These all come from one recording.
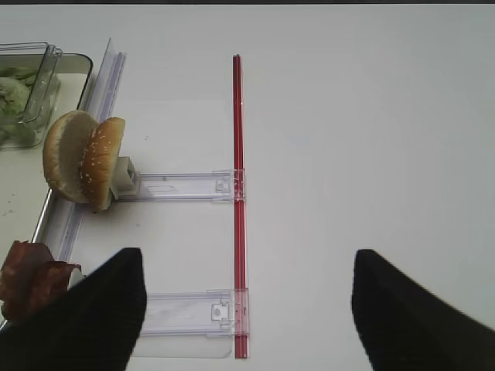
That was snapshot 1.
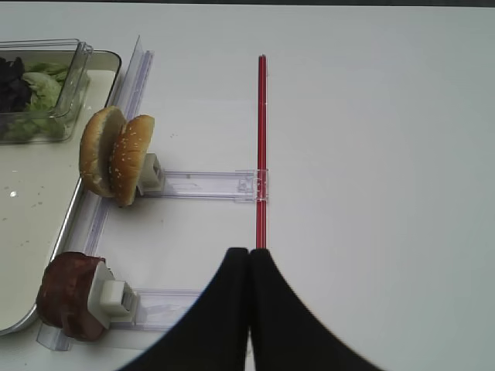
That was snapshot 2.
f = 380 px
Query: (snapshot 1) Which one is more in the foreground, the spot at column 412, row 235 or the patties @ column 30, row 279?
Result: patties @ column 30, row 279
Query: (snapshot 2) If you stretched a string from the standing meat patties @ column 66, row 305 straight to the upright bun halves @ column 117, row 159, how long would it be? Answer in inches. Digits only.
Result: 5
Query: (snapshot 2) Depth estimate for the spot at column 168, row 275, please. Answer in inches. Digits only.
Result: 14
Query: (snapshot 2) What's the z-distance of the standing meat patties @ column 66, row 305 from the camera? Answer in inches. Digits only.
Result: 11
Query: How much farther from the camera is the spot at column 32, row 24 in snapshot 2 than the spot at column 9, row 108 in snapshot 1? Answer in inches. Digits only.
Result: 6
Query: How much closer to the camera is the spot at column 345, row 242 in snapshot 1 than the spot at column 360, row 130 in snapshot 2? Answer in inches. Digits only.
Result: 3
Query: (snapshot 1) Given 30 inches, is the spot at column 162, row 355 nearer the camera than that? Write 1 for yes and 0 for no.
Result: 1
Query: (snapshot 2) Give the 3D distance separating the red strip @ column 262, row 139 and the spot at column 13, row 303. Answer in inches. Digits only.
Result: 12
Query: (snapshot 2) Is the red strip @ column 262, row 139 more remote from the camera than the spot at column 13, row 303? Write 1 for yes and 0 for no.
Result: 1
